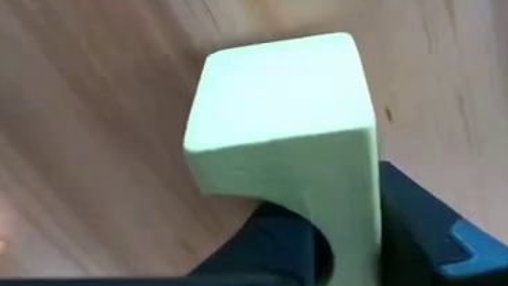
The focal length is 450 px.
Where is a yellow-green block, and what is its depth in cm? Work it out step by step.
Pixel: (281, 147)
Edge pixels: (205, 192), (377, 183)
Apparent span = √((377 - 205)² + (192 - 183)²) = 172 px
Real span ≈ 2.8 cm
Distance = focal length × real span / apparent span = 450 × 2.8 / 172 = 7.3 cm
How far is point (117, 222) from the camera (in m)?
0.122
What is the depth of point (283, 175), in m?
0.072
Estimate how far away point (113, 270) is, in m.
0.133
